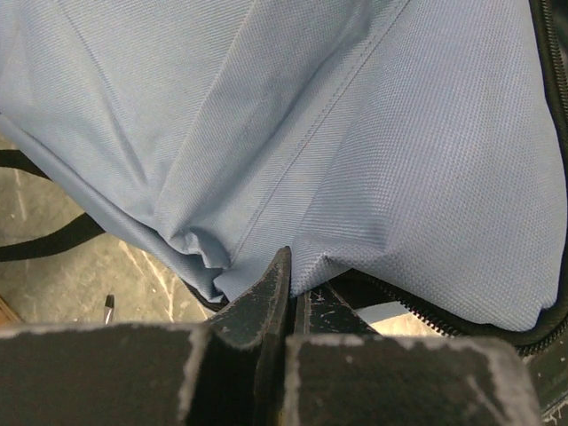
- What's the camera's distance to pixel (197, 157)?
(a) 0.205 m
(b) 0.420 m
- a
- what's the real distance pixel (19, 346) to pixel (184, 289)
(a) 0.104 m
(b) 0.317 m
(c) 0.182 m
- b
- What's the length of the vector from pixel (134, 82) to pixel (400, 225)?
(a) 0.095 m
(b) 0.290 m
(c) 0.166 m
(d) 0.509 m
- c
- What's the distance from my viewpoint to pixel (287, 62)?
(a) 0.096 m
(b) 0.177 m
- b
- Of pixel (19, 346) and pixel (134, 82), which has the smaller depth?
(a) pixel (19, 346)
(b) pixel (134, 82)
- a
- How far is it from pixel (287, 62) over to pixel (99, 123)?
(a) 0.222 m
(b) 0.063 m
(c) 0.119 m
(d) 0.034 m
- c
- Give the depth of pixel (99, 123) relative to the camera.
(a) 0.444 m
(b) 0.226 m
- b
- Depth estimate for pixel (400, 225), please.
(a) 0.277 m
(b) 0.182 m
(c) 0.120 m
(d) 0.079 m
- c
